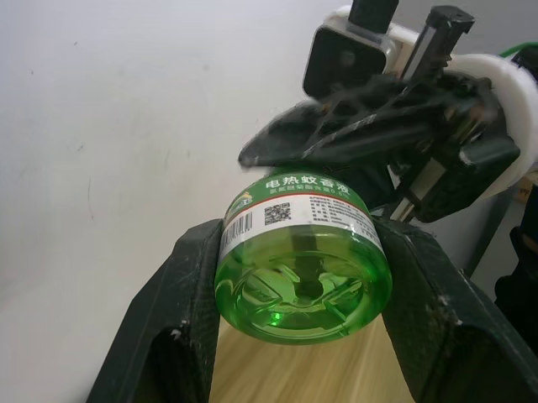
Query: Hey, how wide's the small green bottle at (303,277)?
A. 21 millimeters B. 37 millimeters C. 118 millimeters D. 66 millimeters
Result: B
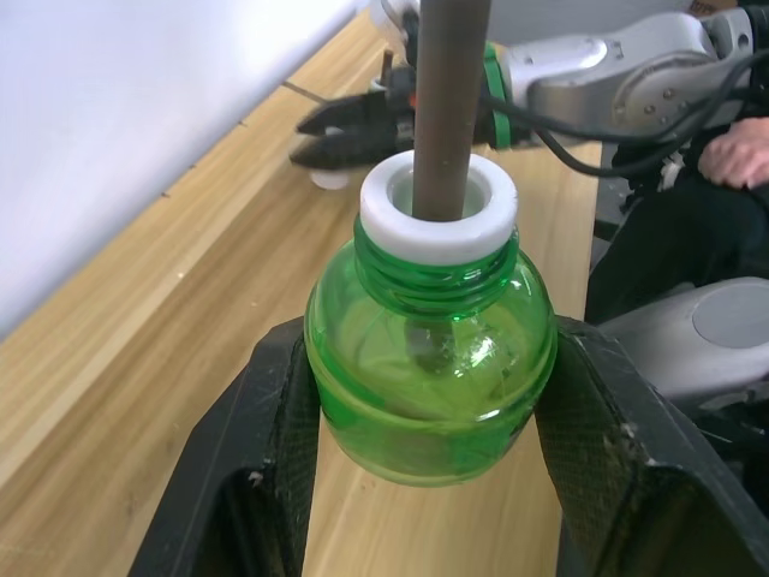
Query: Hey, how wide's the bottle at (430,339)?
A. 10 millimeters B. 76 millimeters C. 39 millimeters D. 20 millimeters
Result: C
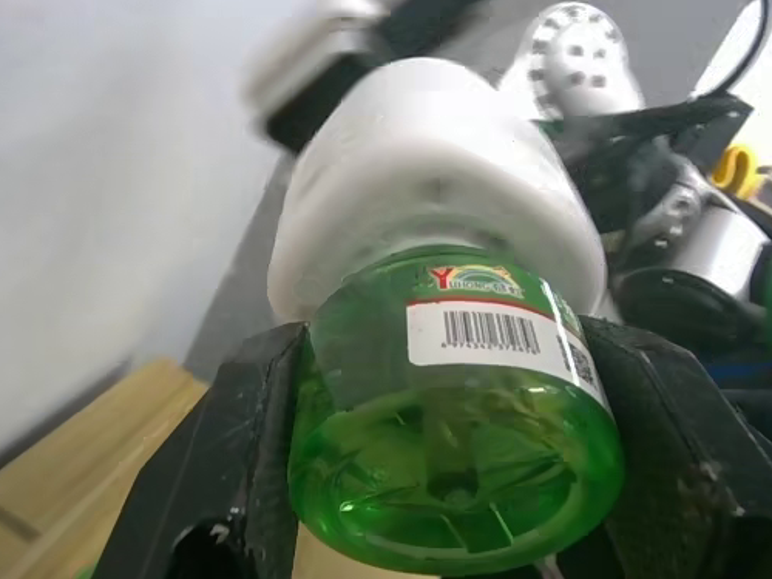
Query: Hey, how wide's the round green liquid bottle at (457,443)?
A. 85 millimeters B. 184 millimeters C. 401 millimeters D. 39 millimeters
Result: D
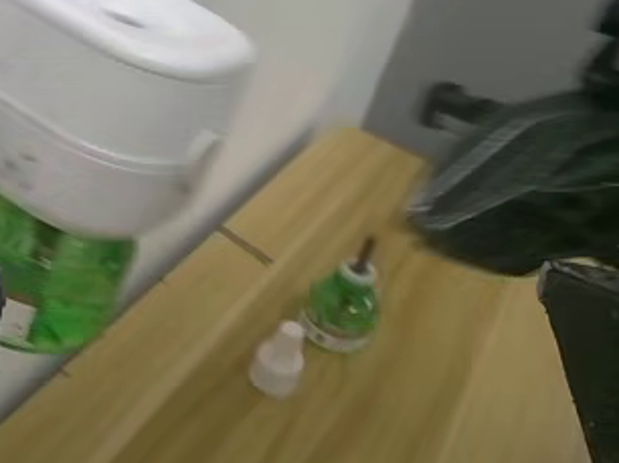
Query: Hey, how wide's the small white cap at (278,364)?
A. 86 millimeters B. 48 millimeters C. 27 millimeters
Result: C
